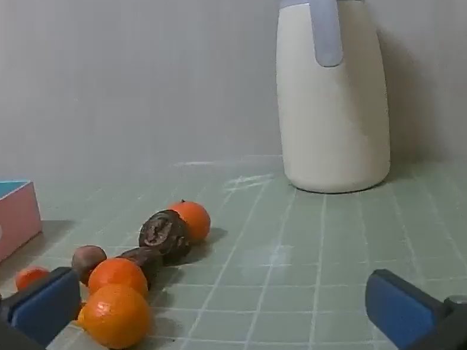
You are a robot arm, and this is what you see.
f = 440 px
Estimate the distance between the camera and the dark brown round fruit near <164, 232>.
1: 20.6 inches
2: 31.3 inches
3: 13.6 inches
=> 3
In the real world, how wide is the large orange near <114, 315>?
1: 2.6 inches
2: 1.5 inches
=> 2
